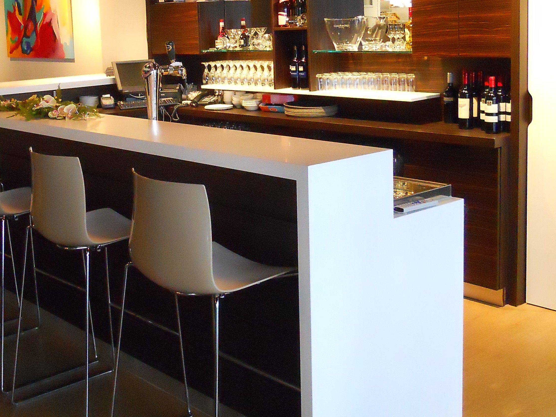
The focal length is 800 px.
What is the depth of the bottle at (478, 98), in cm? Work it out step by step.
Endpoints: (481, 70), (475, 122)
Real size ≈ 30.3 cm
Apparent size = √((481 − 475)² + (122 − 70)²) = 52 px
Depth = focal length × real size / apparent size = 800 × 30.3 / 52 = 466.2 cm
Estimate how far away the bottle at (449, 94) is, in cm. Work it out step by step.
Endpoints: (449, 71), (449, 123)
Real size ≈ 32.0 cm
Apparent size = 123 − 71 = 52 px
Depth = focal length × real size / apparent size = 800 × 32.0 / 52 = 492.3 cm
